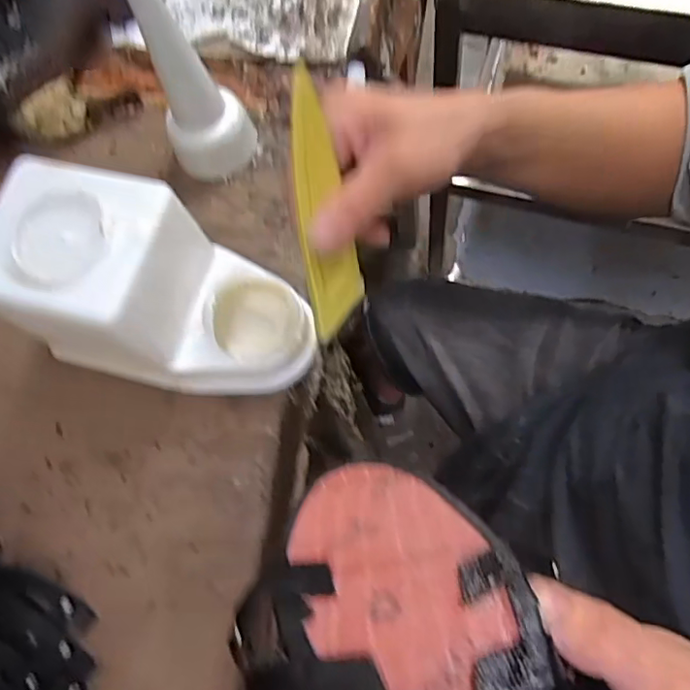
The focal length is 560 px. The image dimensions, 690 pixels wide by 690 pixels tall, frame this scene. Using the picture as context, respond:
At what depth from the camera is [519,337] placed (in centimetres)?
57.3

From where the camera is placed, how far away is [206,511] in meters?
0.401

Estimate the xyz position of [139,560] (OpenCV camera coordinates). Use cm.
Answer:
(-14.3, 15.3, 39.5)

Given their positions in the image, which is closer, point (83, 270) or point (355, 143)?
point (355, 143)

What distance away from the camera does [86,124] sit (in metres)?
0.525

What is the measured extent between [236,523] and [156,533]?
58 millimetres

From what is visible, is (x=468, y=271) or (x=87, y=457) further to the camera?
(x=468, y=271)

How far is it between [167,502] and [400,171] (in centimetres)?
28.1

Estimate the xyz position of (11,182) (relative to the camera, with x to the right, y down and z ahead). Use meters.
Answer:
(-0.211, -0.101, 0.379)

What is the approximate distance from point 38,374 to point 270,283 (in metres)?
0.200

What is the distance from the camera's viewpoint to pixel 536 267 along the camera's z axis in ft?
3.235

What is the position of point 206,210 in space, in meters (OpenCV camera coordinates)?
(-0.115, -0.111, 0.491)

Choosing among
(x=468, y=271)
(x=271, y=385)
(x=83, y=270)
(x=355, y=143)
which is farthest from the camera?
(x=468, y=271)

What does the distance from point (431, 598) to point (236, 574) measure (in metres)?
0.239

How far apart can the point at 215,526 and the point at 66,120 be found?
37.4 cm

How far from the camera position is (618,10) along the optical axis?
0.476 m

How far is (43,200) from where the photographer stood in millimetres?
365

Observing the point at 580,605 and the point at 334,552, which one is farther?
the point at 334,552

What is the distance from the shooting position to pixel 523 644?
162 millimetres

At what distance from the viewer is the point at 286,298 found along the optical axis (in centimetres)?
42.8

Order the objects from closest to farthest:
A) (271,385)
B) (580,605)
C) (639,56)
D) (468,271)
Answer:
(580,605), (271,385), (639,56), (468,271)

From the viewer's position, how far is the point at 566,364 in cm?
53.7
